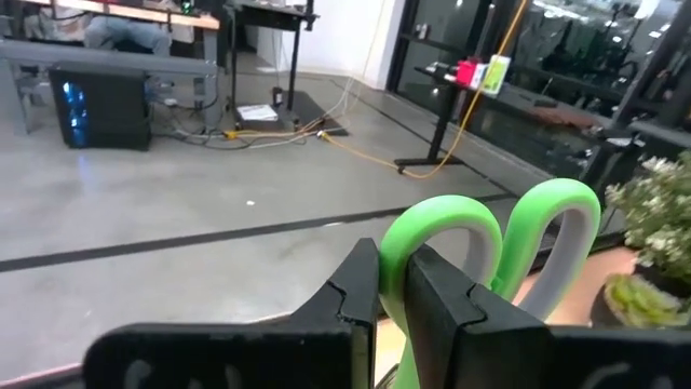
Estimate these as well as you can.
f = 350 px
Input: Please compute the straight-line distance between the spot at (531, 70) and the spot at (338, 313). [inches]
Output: roughly 158.2 inches
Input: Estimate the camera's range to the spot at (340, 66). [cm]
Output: roughly 461.6 centimeters
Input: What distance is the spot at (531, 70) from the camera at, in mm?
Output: roughly 3419 millimeters
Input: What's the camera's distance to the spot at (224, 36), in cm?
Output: roughly 250.8 centimeters
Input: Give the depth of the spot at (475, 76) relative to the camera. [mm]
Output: roughly 2171 millimeters
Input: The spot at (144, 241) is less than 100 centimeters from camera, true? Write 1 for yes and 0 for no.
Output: 0
